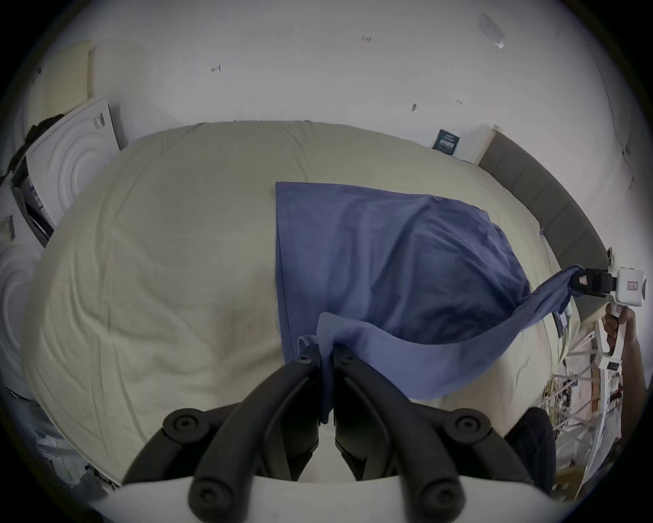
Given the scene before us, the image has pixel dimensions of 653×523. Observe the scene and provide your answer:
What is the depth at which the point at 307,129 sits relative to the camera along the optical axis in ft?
2.03

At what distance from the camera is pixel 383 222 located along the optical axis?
31.6cm

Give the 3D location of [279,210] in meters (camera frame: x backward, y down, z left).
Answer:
(-0.310, -0.086, 0.079)

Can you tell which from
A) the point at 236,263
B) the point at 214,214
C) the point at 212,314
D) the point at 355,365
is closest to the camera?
the point at 355,365

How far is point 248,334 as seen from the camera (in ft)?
0.65

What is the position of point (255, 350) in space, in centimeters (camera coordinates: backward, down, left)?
(-18.9, 9.6, 7.8)

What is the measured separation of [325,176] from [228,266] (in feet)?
0.95

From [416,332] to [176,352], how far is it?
0.29m

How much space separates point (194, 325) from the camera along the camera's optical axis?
0.614 feet

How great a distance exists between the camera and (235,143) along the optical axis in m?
0.46

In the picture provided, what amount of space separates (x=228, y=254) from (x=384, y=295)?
0.22 m

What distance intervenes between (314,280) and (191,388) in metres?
0.20

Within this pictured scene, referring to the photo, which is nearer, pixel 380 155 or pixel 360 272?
pixel 360 272

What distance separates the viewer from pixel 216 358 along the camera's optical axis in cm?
17.3

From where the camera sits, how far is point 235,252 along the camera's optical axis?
0.832 feet

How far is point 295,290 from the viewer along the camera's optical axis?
0.23 m

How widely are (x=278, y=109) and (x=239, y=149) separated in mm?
476

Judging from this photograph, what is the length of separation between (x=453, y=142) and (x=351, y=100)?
0.70 m

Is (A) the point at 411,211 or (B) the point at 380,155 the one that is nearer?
(A) the point at 411,211

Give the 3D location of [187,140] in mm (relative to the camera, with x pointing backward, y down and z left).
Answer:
(-468, -424, 485)

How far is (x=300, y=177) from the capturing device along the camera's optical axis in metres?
0.39

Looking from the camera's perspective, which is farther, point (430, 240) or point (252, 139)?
point (252, 139)

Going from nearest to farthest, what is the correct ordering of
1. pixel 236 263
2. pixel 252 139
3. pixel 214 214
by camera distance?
pixel 236 263 < pixel 214 214 < pixel 252 139
